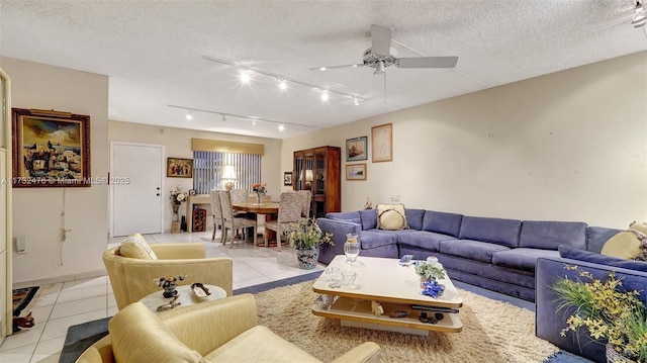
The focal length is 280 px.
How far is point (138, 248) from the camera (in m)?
2.018
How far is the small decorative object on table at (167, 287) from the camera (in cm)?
172.1
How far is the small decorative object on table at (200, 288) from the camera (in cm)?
182.7
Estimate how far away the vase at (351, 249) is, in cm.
279.7
